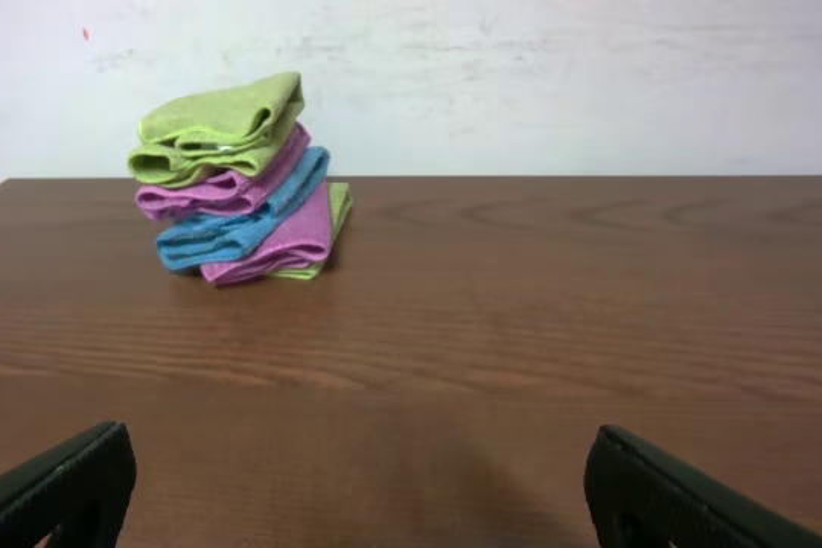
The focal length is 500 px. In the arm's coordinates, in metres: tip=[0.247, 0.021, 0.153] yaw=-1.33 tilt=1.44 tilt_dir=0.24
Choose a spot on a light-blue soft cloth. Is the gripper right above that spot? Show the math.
Light-blue soft cloth: at (210, 238)
Spot straight below the gripper: below the image
Offset right in the image ≈ -0.122 m
Offset up in the image ≈ 0.298 m
Image right, in the arm's axes = (cos(yaw), sin(yaw)) = (cos(-1.33), sin(-1.33)) = (0.238, -0.971)
Image up, in the arm's axes = (-sin(yaw), cos(yaw)) = (0.971, 0.238)
Move = offset right × image right + offset up × image up = -0.122 × (0.238, -0.971) + 0.298 × (0.971, 0.238) = (0.260, 0.189) m
New position = tip + move = (0.247, 0.021) + (0.260, 0.189) = (0.507, 0.210) m
Length of the move = √(0.260² + 0.189²) = 0.321 m
Lined up (within 0.02 m)? 0.321 ≥ 0.02, so no
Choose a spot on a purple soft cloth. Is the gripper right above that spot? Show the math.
Purple soft cloth: at (232, 192)
Spot straight below the gripper: below the image
Offset right in the image ≈ -0.096 m
Offset up in the image ≈ 0.296 m
Image right, in the arm's axes = (cos(yaw), sin(yaw)) = (cos(-1.33), sin(-1.33)) = (0.238, -0.971)
Image up, in the arm's axes = (-sin(yaw), cos(yaw)) = (0.971, 0.238)
Move = offset right × image right + offset up × image up = -0.096 × (0.238, -0.971) + 0.296 × (0.971, 0.238) = (0.265, 0.164) m
New position = tip + move = (0.247, 0.021) + (0.265, 0.164) = (0.512, 0.185) m
Length of the move = √(0.265² + 0.164²) = 0.312 m
Lined up (within 0.02 m)? 0.312 ≥ 0.02, so no
